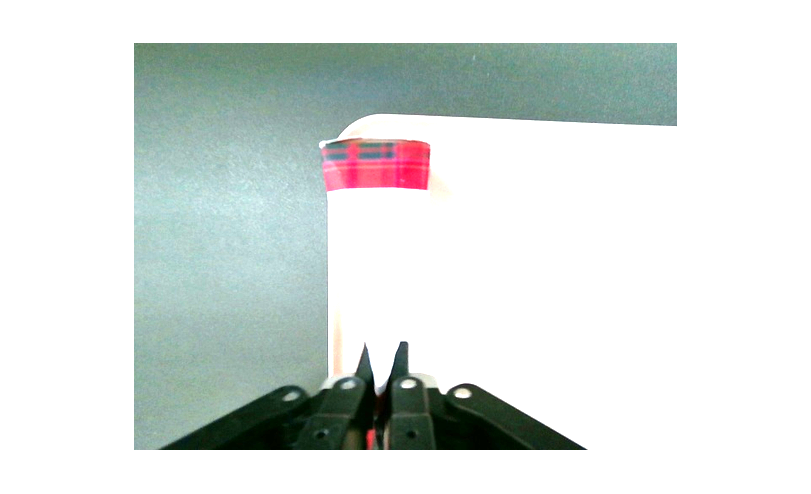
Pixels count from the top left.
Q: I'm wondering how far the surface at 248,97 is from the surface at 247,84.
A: 0.8 centimeters
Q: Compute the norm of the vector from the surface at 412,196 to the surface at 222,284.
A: 17.5 centimeters
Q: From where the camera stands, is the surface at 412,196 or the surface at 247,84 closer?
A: the surface at 412,196
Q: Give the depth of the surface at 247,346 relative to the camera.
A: 23.9 centimeters
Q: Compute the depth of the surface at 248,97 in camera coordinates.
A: 21.3 centimeters
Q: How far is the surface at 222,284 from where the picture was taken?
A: 23.2 centimeters
